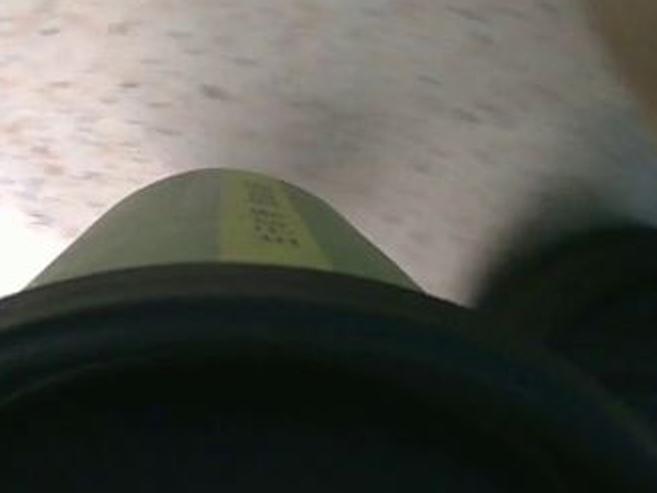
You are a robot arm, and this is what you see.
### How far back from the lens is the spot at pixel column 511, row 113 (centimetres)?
22.9

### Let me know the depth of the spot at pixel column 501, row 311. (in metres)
0.210

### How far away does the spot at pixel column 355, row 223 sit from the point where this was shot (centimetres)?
23.2

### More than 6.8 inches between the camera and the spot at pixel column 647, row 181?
yep

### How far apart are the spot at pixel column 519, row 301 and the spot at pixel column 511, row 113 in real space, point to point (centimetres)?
5.6

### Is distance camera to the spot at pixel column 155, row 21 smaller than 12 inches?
yep

